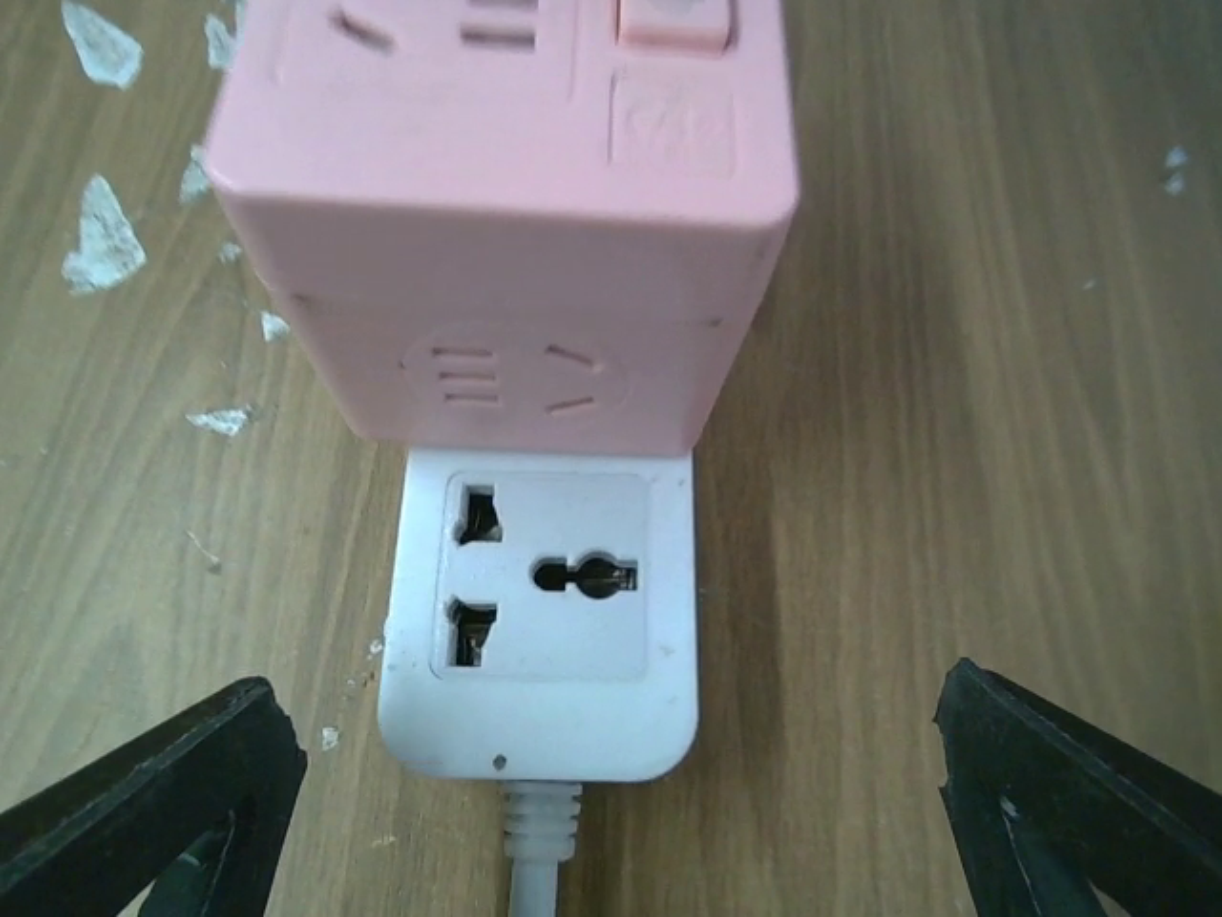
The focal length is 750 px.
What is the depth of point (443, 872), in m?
0.131
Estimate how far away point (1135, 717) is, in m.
0.144
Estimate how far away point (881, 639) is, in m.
0.148
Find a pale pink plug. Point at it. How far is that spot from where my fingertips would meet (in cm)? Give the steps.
Where the fingertips would meet: at (617, 718), depth: about 9.6 cm
Pale pink plug: at (510, 211), depth: about 7.2 cm
Forward = object depth - fingertip depth = 7.2 - 9.6 = -2.4 cm
Right of the fingertips: about -1.0 cm
Down from the fingertips: about -5.7 cm
Total distance = sqrt(forward^2 + right^2 + down^2) = sqrt((-2.4)^2 + (-1.0)^2 + (-5.7)^2) = 6.3 cm
